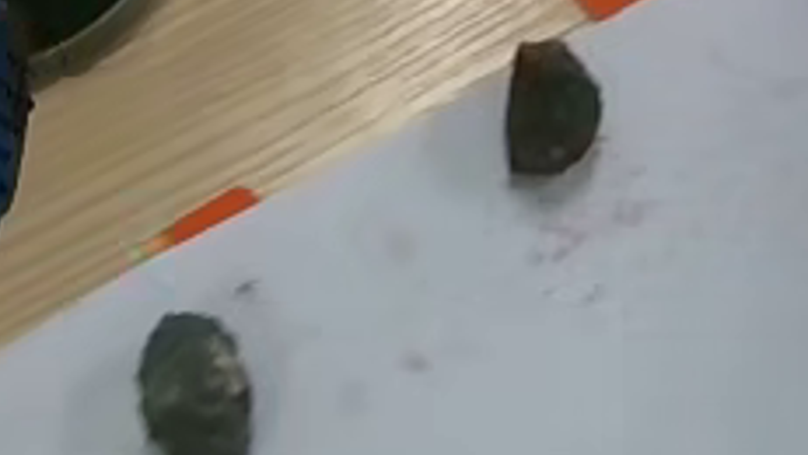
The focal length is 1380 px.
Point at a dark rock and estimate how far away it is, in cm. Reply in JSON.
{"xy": [194, 379], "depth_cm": 23.9}
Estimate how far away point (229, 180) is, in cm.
28.2
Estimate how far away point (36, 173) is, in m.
0.283
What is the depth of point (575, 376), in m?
0.259
